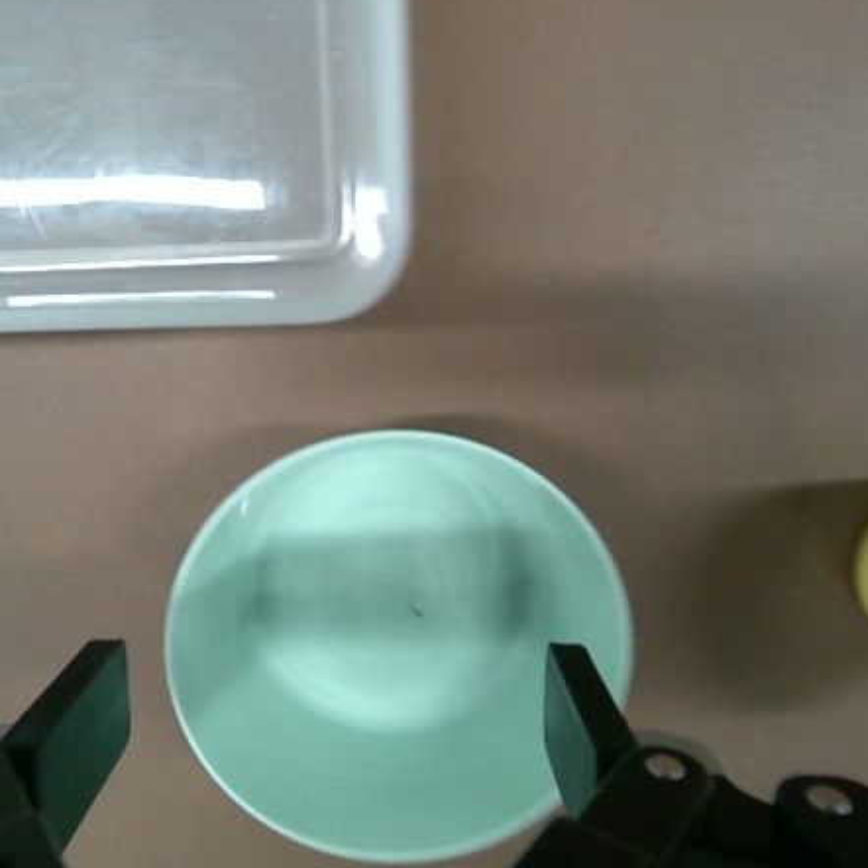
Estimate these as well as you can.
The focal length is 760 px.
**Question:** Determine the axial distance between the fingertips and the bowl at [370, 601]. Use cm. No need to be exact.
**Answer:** ~7 cm

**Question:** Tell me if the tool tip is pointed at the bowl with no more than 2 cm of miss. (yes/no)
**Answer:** yes

